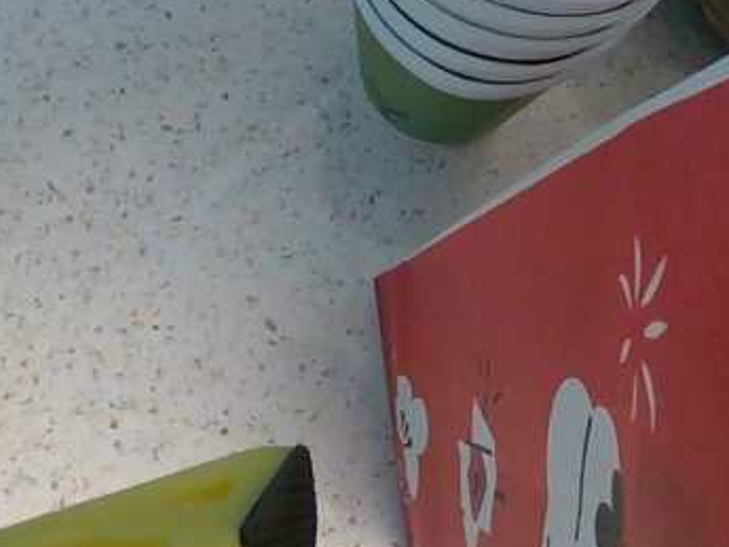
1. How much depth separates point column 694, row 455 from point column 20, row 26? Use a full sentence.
The difference in camera distance, point column 20, row 26 minus point column 694, row 455, is 10.3 in.
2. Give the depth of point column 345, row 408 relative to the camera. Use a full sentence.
From the viewpoint of this photo, point column 345, row 408 is 12.6 in away.
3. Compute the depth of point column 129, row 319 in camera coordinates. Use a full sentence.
From the viewpoint of this photo, point column 129, row 319 is 12.5 in away.
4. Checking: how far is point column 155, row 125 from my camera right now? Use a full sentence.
In camera coordinates, point column 155, row 125 has a depth of 12.8 in.
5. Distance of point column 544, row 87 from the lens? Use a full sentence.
The z-distance from the camera to point column 544, row 87 is 8.9 in.
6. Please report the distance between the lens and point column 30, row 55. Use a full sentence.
Point column 30, row 55 is at a depth of 12.8 in.
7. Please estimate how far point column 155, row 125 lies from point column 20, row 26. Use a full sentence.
The straight-line distance between point column 155, row 125 and point column 20, row 26 is 2.6 in.
